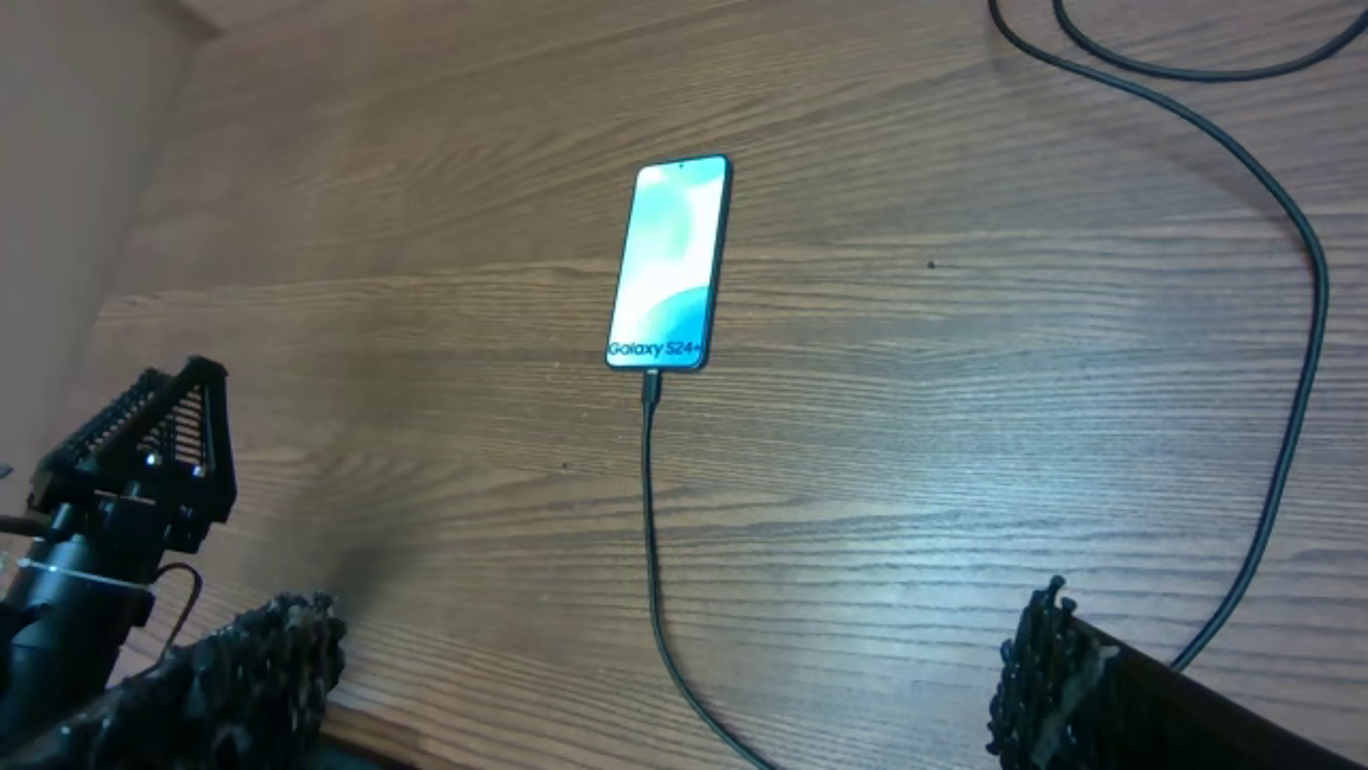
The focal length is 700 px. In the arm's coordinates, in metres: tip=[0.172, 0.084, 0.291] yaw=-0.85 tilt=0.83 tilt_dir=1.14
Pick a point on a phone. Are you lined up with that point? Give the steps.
Phone: at (676, 217)
Going straight down, the gripper lands at: (916, 612)
Error right in the picture ≈ -0.138 m
Error up in the picture ≈ 0.264 m
Picture right, in the arm's axes = (cos(yaw), sin(yaw)) = (cos(-0.85), sin(-0.85)) = (0.660, -0.751)
Picture up, in the arm's axes = (-sin(yaw), cos(yaw)) = (0.751, 0.660)
Move = error right × picture right + error up × picture up = -0.138 × (0.660, -0.751) + 0.264 × (0.751, 0.660) = (0.107, 0.278) m
Target = tip + move = (0.172, 0.084) + (0.107, 0.278) = (0.279, 0.362) m
Length of the move = √(0.107² + 0.278²) = 0.298 m
Lined up (within 0.02 m)? 0.298 ≥ 0.02, so no
